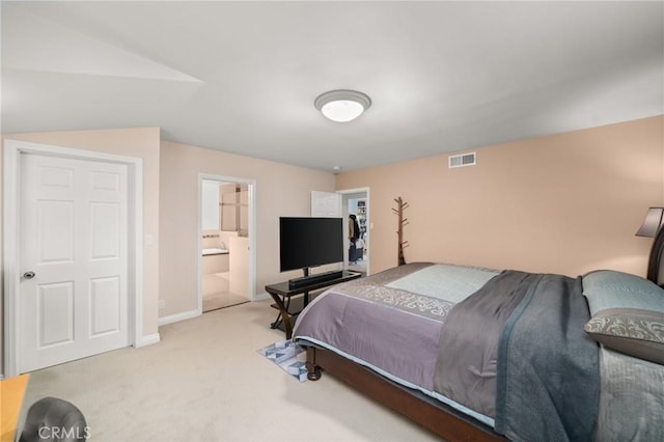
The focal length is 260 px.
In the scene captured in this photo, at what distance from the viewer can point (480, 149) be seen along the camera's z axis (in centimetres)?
379

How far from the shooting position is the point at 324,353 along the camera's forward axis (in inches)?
88.0

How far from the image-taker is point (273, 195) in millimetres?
4727

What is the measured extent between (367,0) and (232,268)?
4.73 metres

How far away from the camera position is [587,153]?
2975 millimetres

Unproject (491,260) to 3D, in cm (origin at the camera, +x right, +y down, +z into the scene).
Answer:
(226, 57, 371)

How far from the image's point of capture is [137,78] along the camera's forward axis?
1.84 m

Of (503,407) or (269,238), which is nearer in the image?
(503,407)

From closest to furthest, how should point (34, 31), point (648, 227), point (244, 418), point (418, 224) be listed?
point (34, 31) < point (244, 418) < point (648, 227) < point (418, 224)

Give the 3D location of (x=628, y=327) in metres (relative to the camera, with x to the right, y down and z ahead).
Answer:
(1.30, 0.47, 1.15)

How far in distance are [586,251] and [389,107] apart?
2.82 metres

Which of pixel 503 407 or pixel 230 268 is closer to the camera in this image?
pixel 503 407

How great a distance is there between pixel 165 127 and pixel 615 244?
5.10 meters

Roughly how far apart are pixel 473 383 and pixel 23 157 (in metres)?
3.88

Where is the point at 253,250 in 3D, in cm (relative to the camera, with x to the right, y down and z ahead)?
(-132, 50, 441)

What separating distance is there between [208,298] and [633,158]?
5975mm

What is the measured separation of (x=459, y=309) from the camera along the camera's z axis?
177 cm

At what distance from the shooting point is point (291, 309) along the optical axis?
3457mm

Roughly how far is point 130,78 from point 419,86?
2.12m

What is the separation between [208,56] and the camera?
1676mm

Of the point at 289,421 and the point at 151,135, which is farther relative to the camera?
the point at 151,135

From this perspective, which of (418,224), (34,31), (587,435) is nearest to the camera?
(587,435)

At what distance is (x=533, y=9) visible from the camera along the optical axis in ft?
4.33
